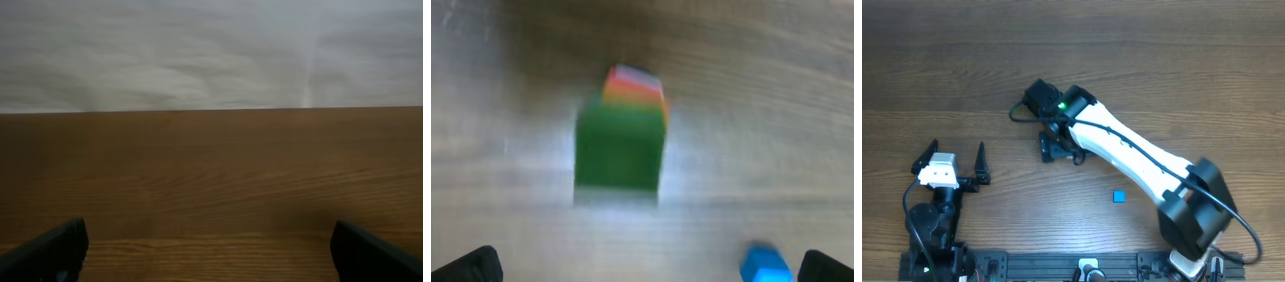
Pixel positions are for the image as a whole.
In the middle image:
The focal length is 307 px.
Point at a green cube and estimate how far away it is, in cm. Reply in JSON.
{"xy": [619, 148], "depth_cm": 11.3}
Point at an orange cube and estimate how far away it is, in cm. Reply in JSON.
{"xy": [635, 89], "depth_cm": 14.3}
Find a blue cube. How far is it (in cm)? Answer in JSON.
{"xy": [764, 273], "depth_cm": 21.8}
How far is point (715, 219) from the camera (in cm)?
22.5
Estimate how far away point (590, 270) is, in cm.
24.0
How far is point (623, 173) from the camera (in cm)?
11.6
